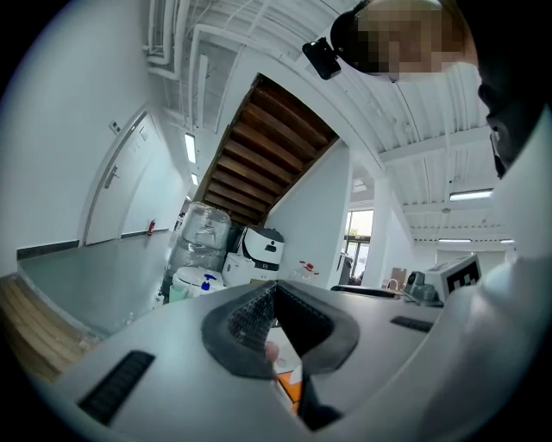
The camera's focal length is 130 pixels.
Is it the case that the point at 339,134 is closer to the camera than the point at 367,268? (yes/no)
Yes.
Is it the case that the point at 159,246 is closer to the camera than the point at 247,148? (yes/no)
No.
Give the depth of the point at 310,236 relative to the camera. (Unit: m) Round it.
Approx. 1.5 m.
